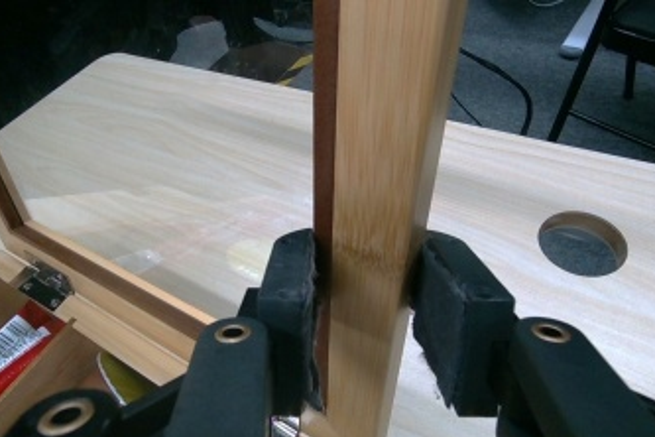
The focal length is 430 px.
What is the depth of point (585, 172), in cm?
29.9
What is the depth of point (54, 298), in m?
0.211
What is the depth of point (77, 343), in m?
0.203
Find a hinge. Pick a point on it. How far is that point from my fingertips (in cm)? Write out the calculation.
Where the fingertips would meet: at (361, 260), depth ≈ 11.2 cm
Hinge: at (46, 286), depth ≈ 21.7 cm
Ahead = object depth - fingertip depth = 21.7 - 11.2 = 10.5 cm
Right of the fingertips ≈ -15.2 cm
Down from the fingertips ≈ 1.9 cm
Distance = √(ahead² + right² + down²) = √(10.5² + (-15.2)² + 1.9²) = 18.6 cm
